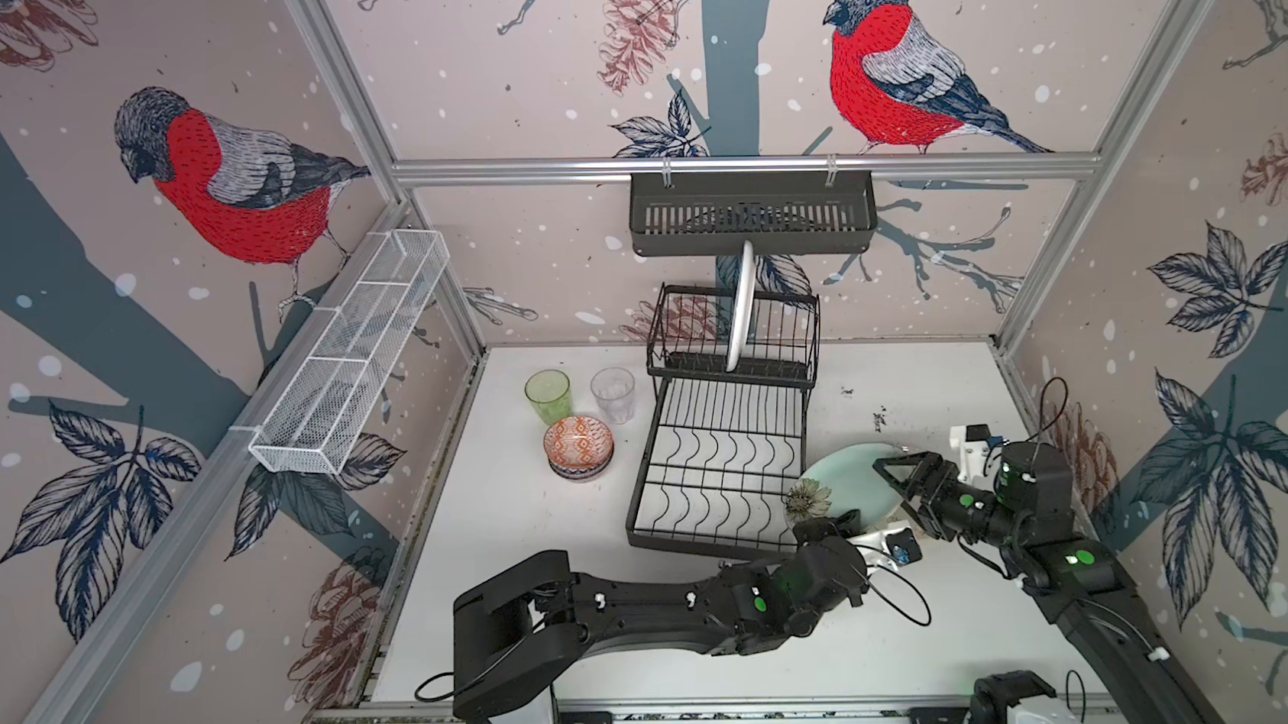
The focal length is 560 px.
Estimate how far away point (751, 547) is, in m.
0.905
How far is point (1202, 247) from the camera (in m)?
0.742
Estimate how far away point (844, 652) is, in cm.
82.8
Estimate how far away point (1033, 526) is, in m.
0.571
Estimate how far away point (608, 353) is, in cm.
122.9
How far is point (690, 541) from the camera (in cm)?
91.2
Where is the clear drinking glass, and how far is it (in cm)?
(613, 389), 112.9 cm
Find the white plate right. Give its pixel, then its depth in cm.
(743, 302), 78.3 cm
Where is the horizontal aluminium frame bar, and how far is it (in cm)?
(630, 172), 92.7 cm
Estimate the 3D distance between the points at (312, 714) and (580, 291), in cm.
81.9
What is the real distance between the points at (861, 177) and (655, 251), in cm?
36.7
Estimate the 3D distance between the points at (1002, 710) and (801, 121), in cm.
88.1
